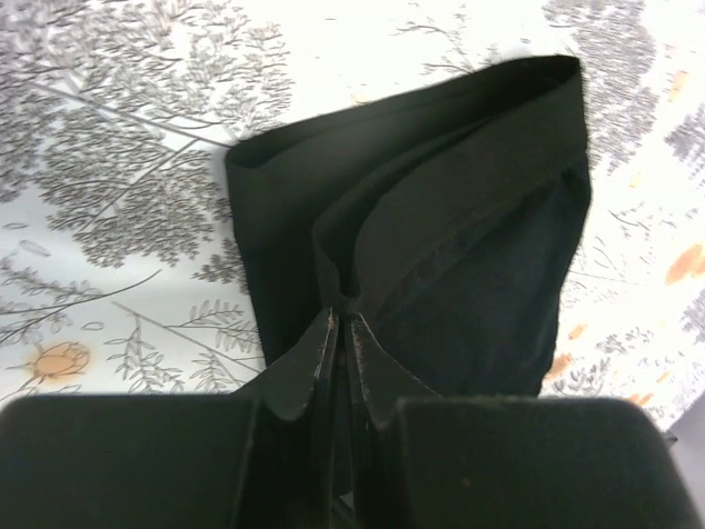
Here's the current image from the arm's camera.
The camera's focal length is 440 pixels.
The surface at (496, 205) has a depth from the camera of 22.9 centimetres.
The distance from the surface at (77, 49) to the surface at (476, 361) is 26.9 centimetres.
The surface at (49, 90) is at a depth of 12.7 centimetres.
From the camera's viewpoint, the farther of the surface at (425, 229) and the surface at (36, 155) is the surface at (425, 229).
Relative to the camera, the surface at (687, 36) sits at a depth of 23.3 centimetres.
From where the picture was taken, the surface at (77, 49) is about 12.5 centimetres away.
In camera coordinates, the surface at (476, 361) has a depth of 29.5 centimetres.
